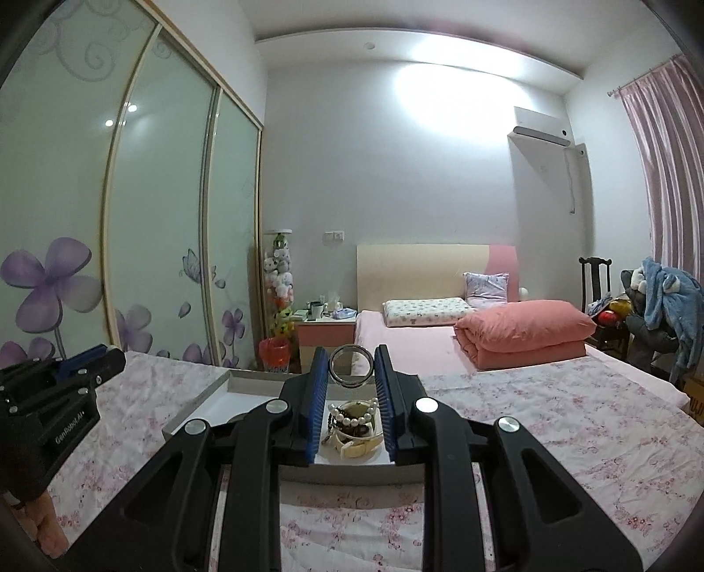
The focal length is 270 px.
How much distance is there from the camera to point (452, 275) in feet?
7.223

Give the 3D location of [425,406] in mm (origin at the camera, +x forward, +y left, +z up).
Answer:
(73, -22, -36)

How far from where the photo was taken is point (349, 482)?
0.716 ft

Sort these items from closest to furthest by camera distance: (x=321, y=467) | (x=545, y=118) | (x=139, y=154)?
(x=321, y=467) < (x=139, y=154) < (x=545, y=118)

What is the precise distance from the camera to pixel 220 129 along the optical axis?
1.527m

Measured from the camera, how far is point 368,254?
225.7 centimetres

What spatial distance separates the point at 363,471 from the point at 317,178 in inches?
93.66

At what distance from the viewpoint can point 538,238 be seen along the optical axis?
218.8 cm

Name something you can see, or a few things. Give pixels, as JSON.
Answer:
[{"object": "stiff silver bangle", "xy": [350, 366]}]

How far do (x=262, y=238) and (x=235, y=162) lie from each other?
73.6cm

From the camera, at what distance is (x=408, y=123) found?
7.147ft

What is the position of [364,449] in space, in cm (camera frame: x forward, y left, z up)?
(26.7, -1.5, -18.4)

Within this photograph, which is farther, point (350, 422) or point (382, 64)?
point (382, 64)

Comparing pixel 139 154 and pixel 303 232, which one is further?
pixel 303 232

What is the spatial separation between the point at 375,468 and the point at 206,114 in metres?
1.989

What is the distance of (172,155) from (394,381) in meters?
1.596

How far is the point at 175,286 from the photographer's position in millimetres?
1249

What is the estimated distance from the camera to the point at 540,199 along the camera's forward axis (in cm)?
215.3
